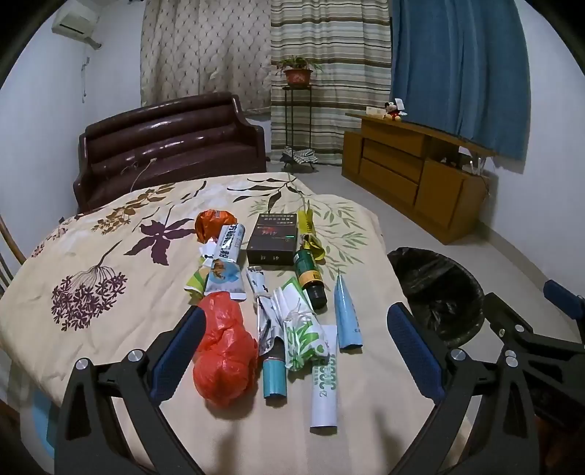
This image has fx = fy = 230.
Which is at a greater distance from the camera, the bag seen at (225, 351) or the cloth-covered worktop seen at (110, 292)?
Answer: The cloth-covered worktop
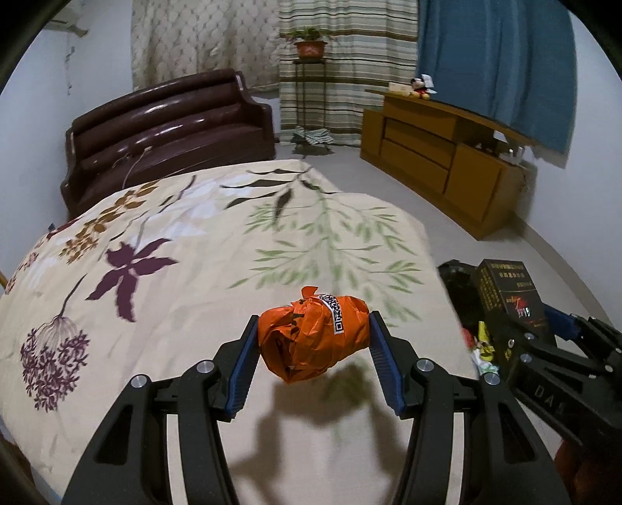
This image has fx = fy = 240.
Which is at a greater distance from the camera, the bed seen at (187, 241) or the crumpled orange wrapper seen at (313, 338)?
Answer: The bed
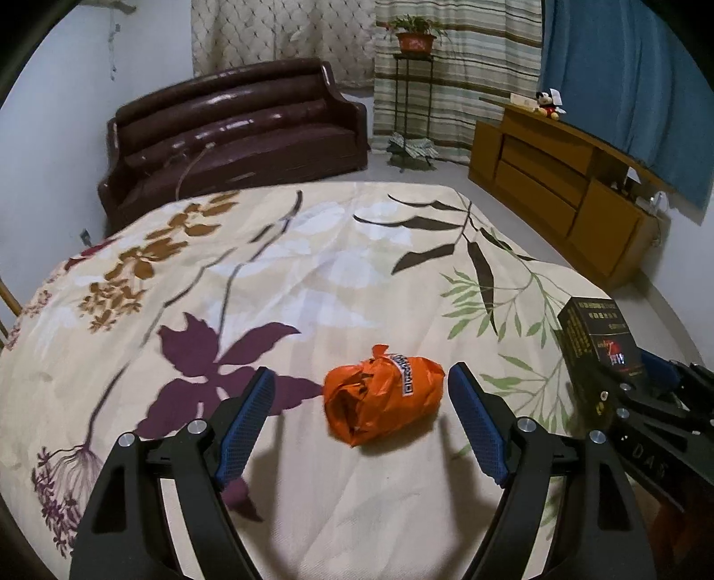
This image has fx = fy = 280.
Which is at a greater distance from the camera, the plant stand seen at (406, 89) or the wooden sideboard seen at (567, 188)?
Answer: The plant stand
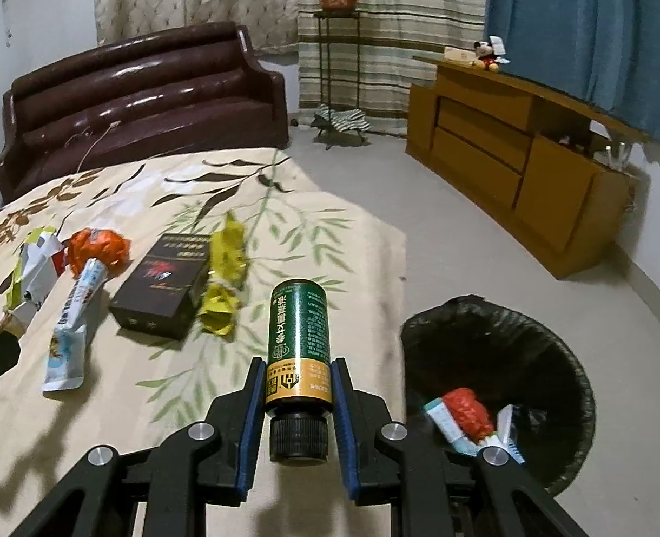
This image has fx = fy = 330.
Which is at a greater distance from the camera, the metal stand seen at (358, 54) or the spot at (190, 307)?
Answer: The metal stand seen at (358, 54)
